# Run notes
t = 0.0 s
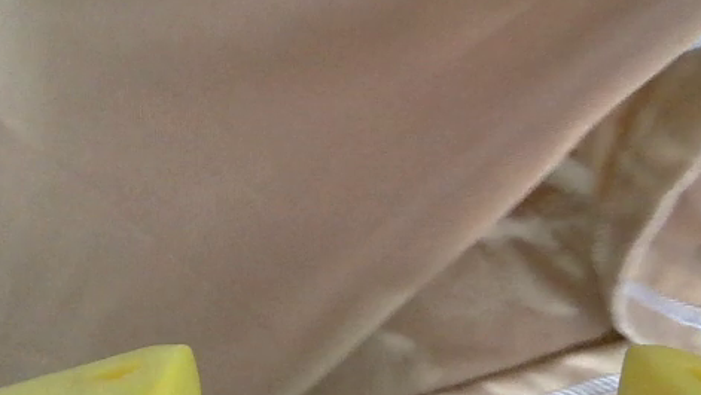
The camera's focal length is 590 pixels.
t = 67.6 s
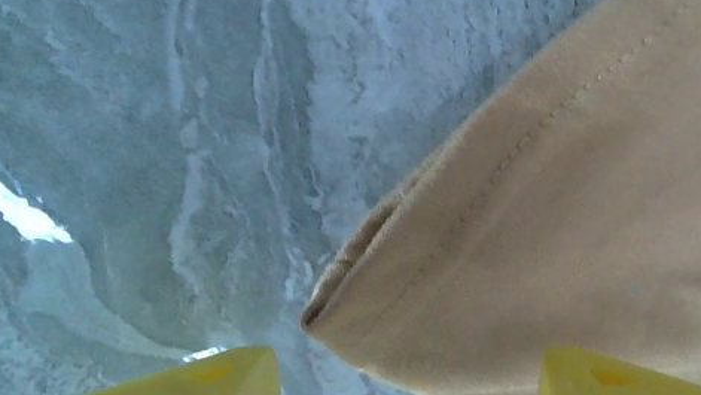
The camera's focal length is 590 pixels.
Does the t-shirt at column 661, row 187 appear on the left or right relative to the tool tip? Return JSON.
{"value": "right"}
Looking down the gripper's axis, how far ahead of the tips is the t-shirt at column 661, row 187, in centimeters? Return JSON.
{"value_cm": 3}
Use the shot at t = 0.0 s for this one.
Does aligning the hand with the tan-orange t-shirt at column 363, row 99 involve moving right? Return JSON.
{"value": false}
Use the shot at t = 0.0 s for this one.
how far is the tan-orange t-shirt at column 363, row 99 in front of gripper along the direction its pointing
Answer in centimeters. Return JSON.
{"value_cm": 11}
